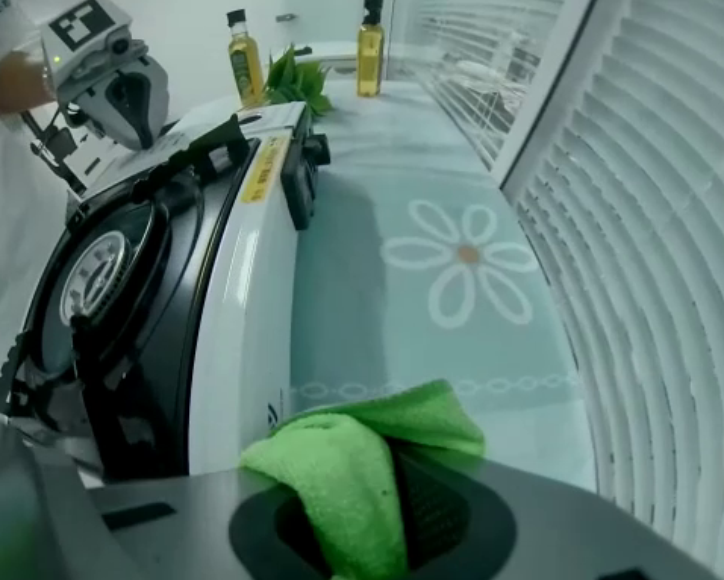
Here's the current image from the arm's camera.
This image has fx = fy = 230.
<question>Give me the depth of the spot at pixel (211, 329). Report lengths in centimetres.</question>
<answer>8 centimetres</answer>
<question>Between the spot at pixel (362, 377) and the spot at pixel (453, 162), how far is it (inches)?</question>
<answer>12 inches</answer>
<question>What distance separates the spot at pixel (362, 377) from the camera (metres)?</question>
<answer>0.15 metres</answer>
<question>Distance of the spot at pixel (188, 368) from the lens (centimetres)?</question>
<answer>7 centimetres</answer>
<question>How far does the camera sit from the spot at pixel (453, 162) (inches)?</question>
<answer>12 inches</answer>
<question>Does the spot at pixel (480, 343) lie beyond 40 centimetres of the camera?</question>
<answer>No</answer>
